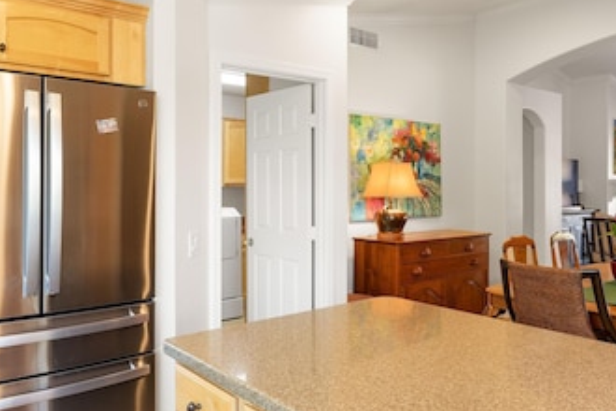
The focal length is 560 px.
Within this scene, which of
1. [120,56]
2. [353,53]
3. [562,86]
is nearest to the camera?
[120,56]

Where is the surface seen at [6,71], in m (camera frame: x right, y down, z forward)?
(-1.19, -0.54, 2.29)

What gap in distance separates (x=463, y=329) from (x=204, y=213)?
67.4 inches

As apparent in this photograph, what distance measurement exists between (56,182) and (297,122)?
187cm

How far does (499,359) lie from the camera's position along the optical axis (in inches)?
54.8

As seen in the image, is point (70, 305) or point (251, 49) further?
point (251, 49)

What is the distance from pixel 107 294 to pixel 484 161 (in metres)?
3.80

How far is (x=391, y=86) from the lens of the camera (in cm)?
481

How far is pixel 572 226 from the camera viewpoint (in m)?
7.06

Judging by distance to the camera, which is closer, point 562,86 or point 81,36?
point 81,36

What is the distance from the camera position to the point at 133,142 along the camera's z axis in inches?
98.2

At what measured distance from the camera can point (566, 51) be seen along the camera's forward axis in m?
4.44

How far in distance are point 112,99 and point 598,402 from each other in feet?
6.95

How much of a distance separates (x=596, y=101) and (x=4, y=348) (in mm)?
7927

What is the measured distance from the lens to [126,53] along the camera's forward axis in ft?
8.59

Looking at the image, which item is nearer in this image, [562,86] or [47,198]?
[47,198]

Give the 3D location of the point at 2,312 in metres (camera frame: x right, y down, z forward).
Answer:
(-1.15, 0.40, 2.21)

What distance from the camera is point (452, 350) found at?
1485 millimetres

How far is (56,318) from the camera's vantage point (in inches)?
91.5

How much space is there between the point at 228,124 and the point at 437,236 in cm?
244

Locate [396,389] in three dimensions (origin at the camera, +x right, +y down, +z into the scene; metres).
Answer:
(0.19, 0.39, 1.20)

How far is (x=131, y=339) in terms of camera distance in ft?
8.26

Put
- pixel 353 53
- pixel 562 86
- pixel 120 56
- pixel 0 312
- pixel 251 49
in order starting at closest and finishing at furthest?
pixel 0 312, pixel 120 56, pixel 251 49, pixel 353 53, pixel 562 86
